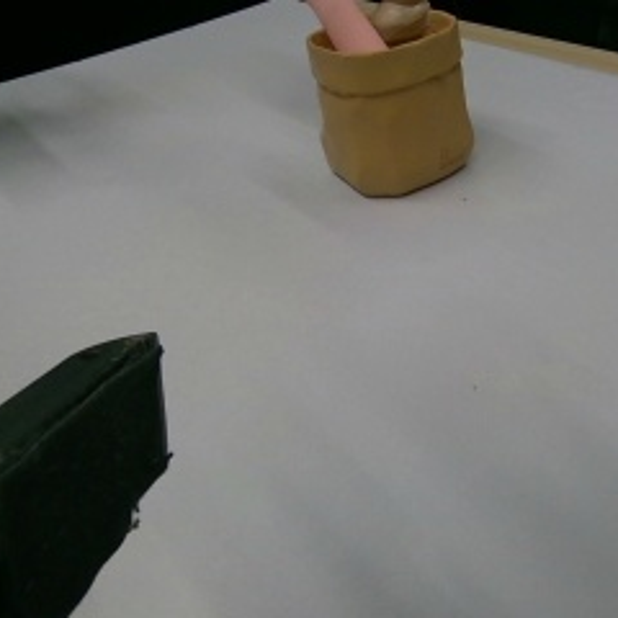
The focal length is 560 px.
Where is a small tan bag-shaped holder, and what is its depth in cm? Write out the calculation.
Location: (395, 109)
Endpoints: (385, 52), (407, 192)
Size in pixels = sqrt((407 - 385)**2 + (192 - 52)**2) = 142 px
Actual size ~ 7.2 cm
Distance = focal length * actual size / size in pixels = 560 * 7.2 / 142 = 28.4 cm
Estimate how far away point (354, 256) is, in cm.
26.9
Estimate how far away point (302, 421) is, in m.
0.200
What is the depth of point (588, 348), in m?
0.210
